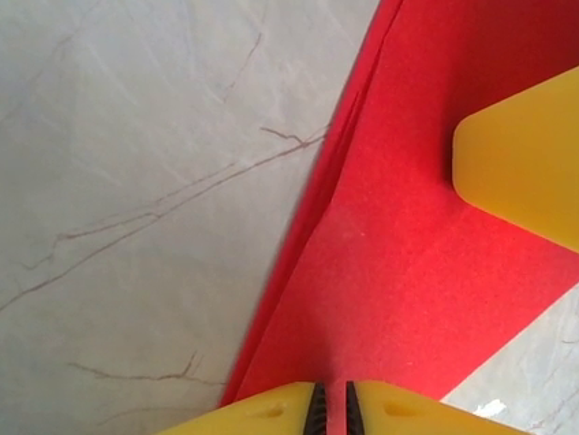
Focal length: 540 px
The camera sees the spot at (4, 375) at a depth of 6.9 cm.
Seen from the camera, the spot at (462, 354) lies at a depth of 11.4 cm.
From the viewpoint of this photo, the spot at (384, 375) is 10.4 cm away.
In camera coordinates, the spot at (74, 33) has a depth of 6.7 cm.
